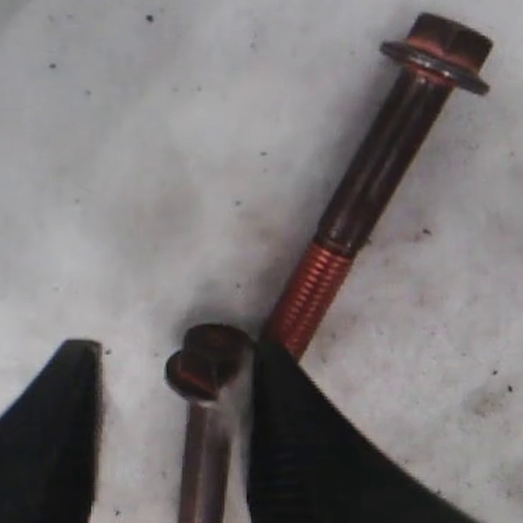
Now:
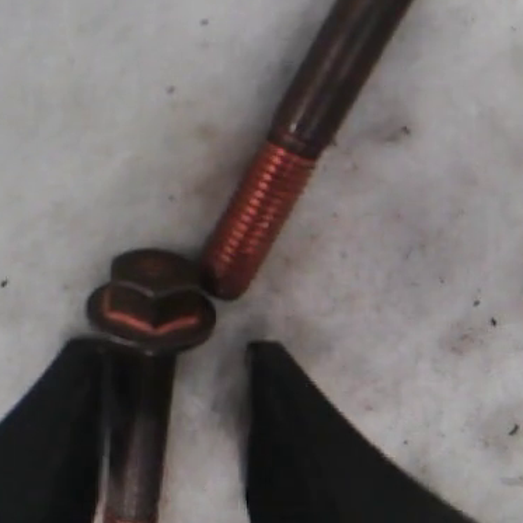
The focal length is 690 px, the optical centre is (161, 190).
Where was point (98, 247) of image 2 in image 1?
[181, 322]
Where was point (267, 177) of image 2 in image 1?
[314, 271]
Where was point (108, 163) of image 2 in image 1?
[189, 258]
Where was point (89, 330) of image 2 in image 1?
[167, 387]
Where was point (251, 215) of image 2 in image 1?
[302, 301]
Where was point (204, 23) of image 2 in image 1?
[262, 153]
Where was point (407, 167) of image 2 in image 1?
[429, 261]
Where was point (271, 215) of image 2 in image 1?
[318, 301]
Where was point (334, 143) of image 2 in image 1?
[368, 242]
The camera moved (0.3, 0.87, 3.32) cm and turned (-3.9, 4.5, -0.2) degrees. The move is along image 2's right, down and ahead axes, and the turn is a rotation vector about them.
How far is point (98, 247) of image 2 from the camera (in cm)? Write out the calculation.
Same point in image 1: (181, 322)
Lens distortion: small
With the camera's turn undone = (181, 322) rotated by (3.9, -4.5, 0.2) degrees = (126, 274)
Disparity in x = 126 − 98 = 28 px
Pixels from centre = 126 − 161 = -35 px
Depth = (focal length × move right − pixels from centre × move ahead) ÷ disparity = (690 × 0.3 − (-35) × 3.32) ÷ 28 = (207 − (-116.2)) ÷ 28 = 323.2 ÷ 28 = 11.5 cm
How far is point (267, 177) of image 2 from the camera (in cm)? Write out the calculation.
Same point in image 1: (314, 271)
Lens distortion: small
With the camera's turn undone = (314, 271) rotated by (3.9, -4.5, 0.2) degrees = (257, 223)
Disparity in y = 223 − 177 = 46 px
Pixels from centre = 223 − 190 = 33 px
Depth = (focal length × move down − pixels from centre × move ahead) ÷ disparity = (690 × 0.87 − 33 × 3.32) ÷ 46 = (600.3 − 109.56) ÷ 46 = 490.74 ÷ 46 = 10.7 cm
